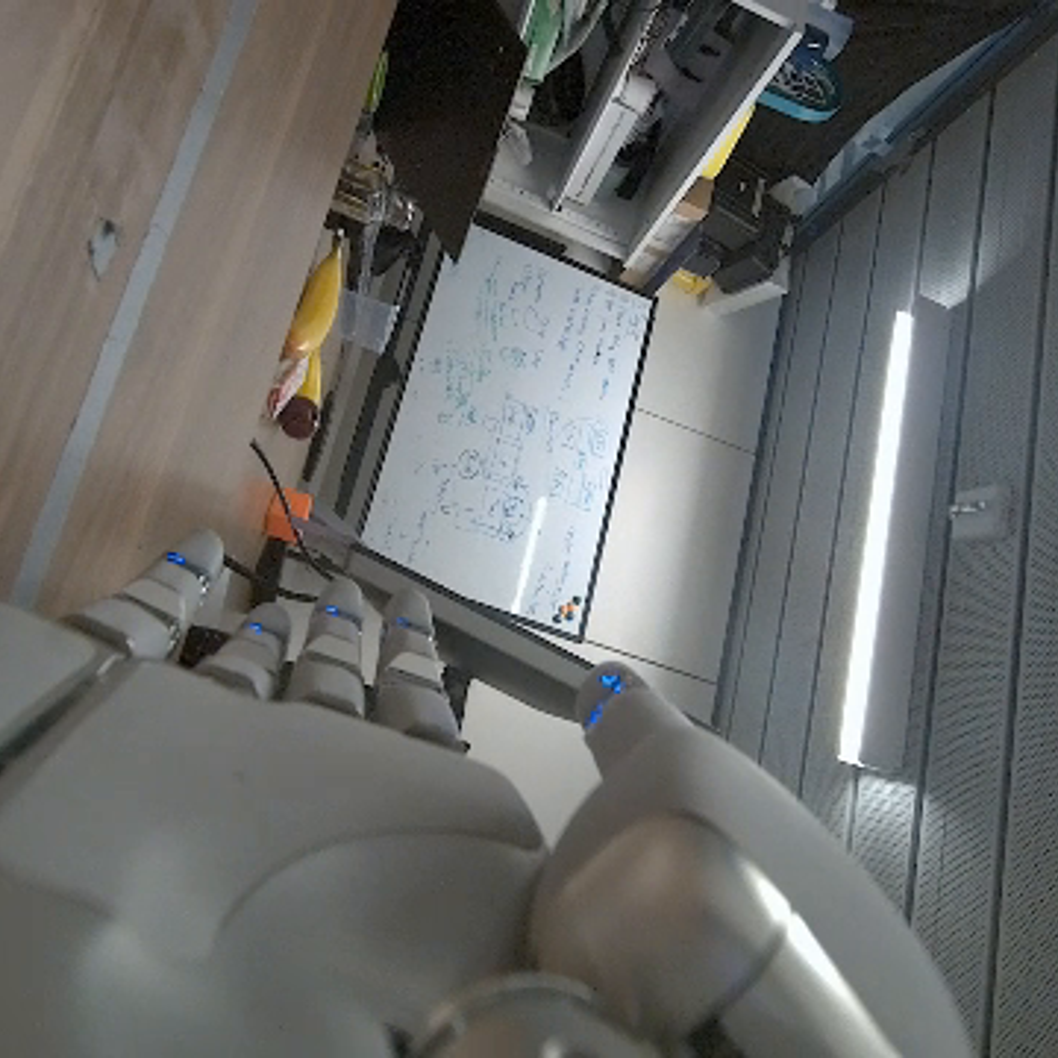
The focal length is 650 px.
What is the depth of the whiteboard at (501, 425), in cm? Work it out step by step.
True size ≈ 72.6 cm
Edges: (404, 396), (618, 460)
Size in the image = √((618 - 404)² + (460 - 396)²) = 223 px
Depth = focal length · true size / size in the image = 650 · 72.6 / 223 = 211.6 cm
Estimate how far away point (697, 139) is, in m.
1.898
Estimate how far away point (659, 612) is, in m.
2.326
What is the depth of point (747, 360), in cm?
248.8
